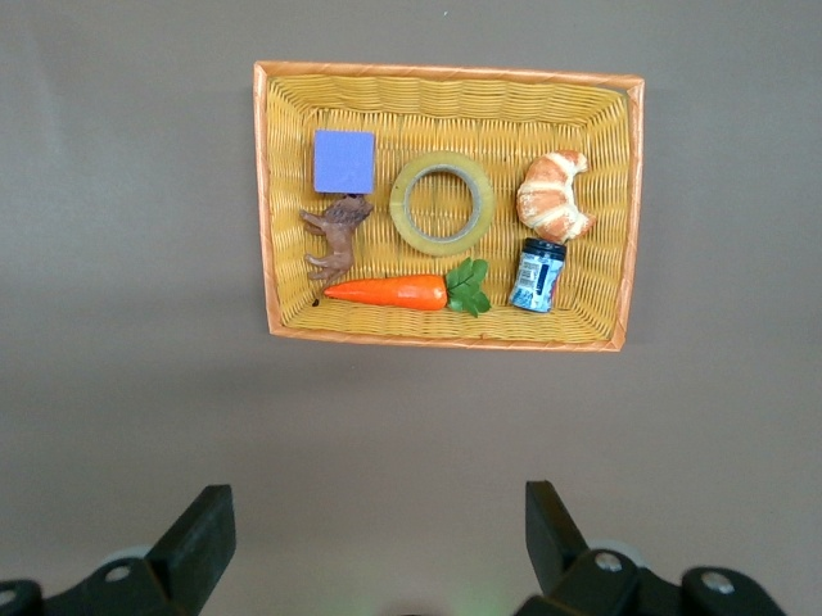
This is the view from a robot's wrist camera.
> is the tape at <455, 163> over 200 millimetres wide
No.
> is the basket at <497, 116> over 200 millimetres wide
Yes.
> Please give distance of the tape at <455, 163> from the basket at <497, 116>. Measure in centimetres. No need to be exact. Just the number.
8
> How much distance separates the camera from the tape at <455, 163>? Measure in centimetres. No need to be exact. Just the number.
54
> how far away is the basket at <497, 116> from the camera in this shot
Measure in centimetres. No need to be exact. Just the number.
55
